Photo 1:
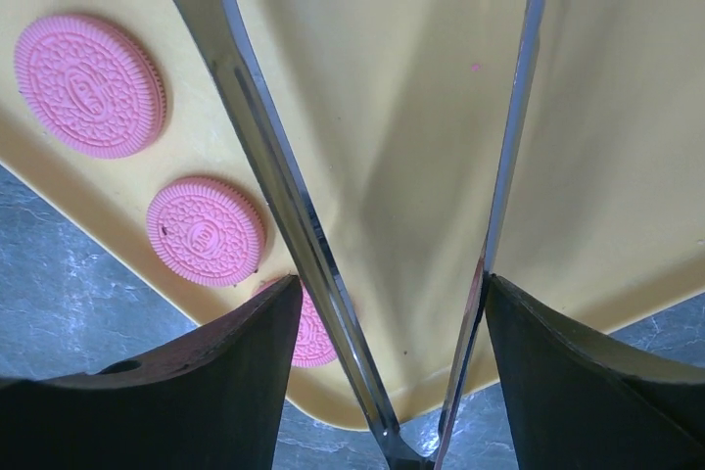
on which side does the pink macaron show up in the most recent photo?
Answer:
left
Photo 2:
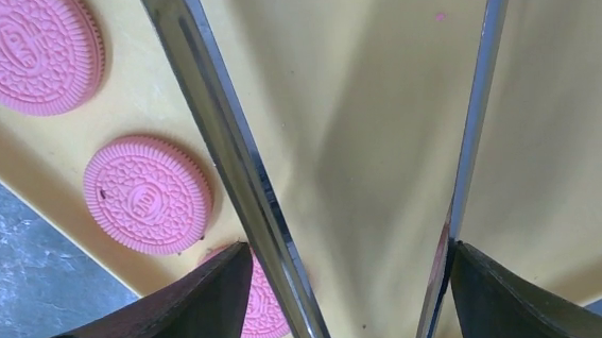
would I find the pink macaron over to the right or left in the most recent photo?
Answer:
left
